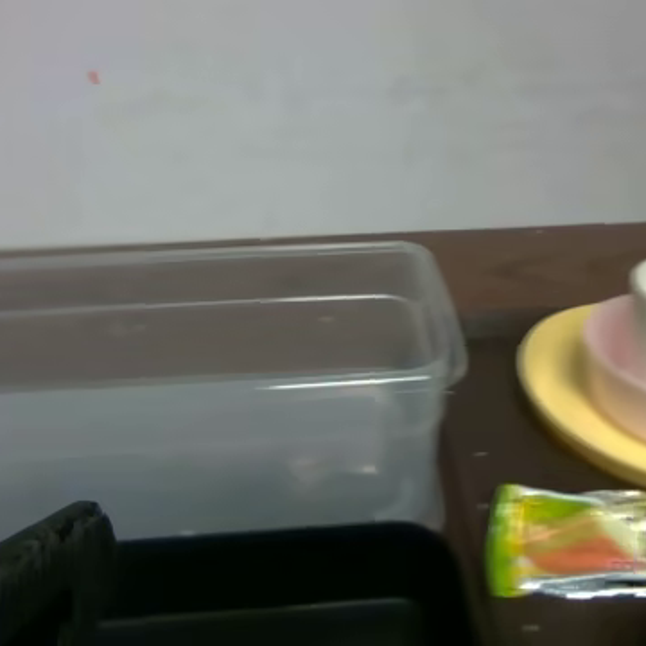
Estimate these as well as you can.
Query: If this photo were printed and then turned round through a full circle, which side would the snack wrapper be on, left or right?
Result: Right.
Query: Which edge of the snack wrapper, left or right as the camera sees it, should a person grab to hold it at the end farthest from the gripper?
Result: Right.
